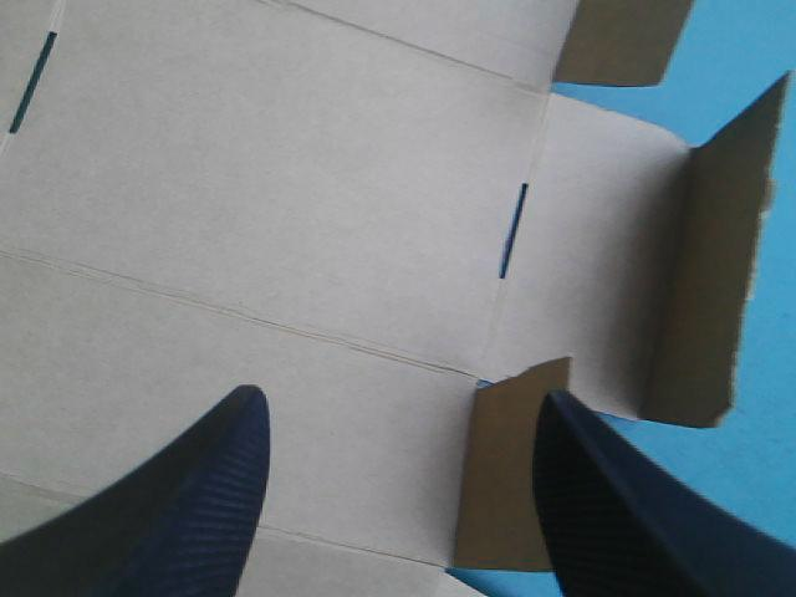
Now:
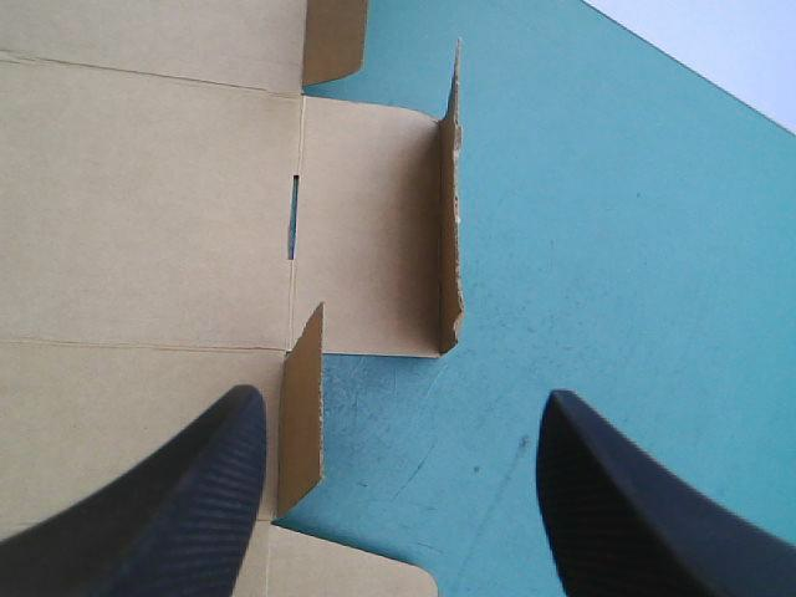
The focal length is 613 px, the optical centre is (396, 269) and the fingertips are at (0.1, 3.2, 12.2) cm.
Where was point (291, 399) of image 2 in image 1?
[492, 445]
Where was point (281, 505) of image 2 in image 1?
[461, 555]
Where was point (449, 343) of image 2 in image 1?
[680, 421]
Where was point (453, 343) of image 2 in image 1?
[691, 425]
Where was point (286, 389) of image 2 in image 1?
[479, 425]
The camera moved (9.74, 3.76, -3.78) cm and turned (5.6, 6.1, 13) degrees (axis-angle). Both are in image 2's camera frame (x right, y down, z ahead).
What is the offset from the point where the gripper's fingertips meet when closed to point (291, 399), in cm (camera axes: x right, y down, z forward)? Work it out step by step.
Match in image 1: (492, 445)
Lens distortion: small
With the camera's turn undone = (492, 445) rotated by (-5.6, -6.1, -13) degrees = (473, 489)
Disparity in x = 473 − 291 = 182 px
Pixels from centre = 473 − 396 = 77 px
Depth = (focal length × move right − pixels from centre × move ahead) / disparity = (613 × 9.74 − 77 × (-3.78)) / 182 = (5970.62 − (-291.06)) / 182 = 6261.68 / 182 = 34.4 cm
Right of the camera = (x − centre x) × depth / focal length = (291 − 396) × 34.4 / 613 = -5.9 cm
Down from the camera = (y − centre y) × depth / focal length = (399 − 269) × 34.4 / 613 = 7.3 cm
From the fingertips = (right, down, depth) − fingertips = (-5.9, 7.3, 34.4) − (0.1, 3.2, 12.2) = (-6.0, 4.1, 22.2) cm
Would closing now pinch that exact spot? no
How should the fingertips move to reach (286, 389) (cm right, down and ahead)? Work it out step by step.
Match in image 1: (479, 425)
Lens distortion: small
With the camera's turn undone = (479, 425) rotated by (-5.6, -6.1, -13) degrees = (455, 472)
Disparity in x = 455 − 286 = 169 px
Pixels from centre = 455 − 396 = 59 px
Depth = (focal length × move right − pixels from centre × move ahead) / disparity = (613 × 9.74 − 59 × (-3.78)) / 169 = (5970.62 − (-223.02)) / 169 = 6193.64 / 169 = 36.6 cm
Right of the camera = (x − centre x) × depth / focal length = (286 − 396) × 36.6 / 613 = -6.6 cm
Down from the camera = (y − centre y) × depth / focal length = (389 − 269) × 36.6 / 613 = 7.2 cm
From the fingertips = (right, down, depth) − fingertips = (-6.6, 7.2, 36.6) − (0.1, 3.2, 12.2) = (-6.7, 4.0, 24.4) cm
Would closing now pinch that exact spot? no
